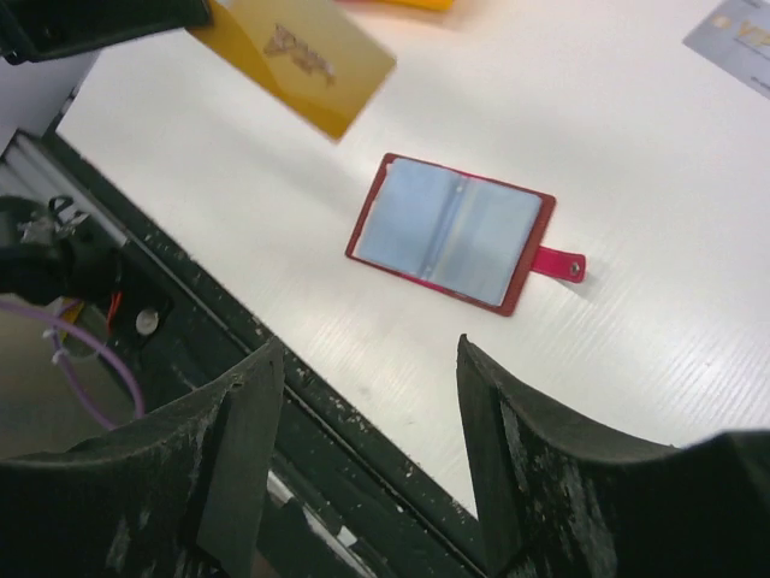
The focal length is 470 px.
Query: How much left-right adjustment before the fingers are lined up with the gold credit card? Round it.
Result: Left 3 cm
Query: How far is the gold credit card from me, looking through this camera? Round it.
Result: Roughly 20 cm
